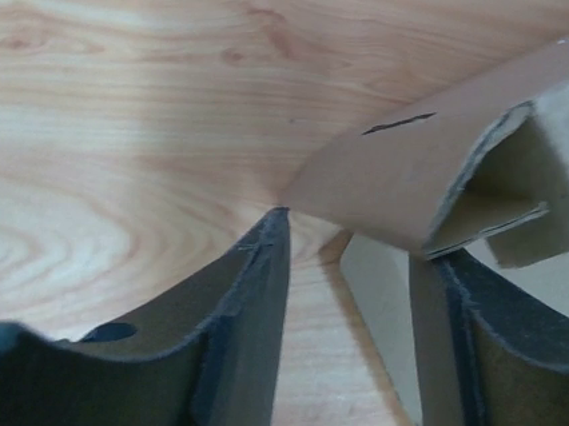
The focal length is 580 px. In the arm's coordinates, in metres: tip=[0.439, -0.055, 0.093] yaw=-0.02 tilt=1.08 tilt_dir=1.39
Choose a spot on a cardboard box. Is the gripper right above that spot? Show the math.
Cardboard box: pixel (565, 142)
Going straight down, the gripper lands at: (348, 222)
Error right in the picture ~ 0.026 m
Error up in the picture ~ 0.014 m
Picture right, in the arm's axes = (cos(yaw), sin(yaw)) = (cos(-0.02), sin(-0.02)) = (1.000, -0.020)
Picture up, in the arm's axes = (-sin(yaw), cos(yaw)) = (0.020, 1.000)
Move = error right * picture right + error up * picture up = 0.026 * (1.000, -0.020) + 0.014 * (0.020, 1.000) = (0.026, 0.013) m
Goal = tip + move = (0.439, -0.055) + (0.026, 0.013) = (0.465, -0.042) m
Length of the move = sqrt(0.026**2 + 0.013**2) = 0.029 m
Lined up (within 0.02 m)? 0.029 >= 0.02, so no
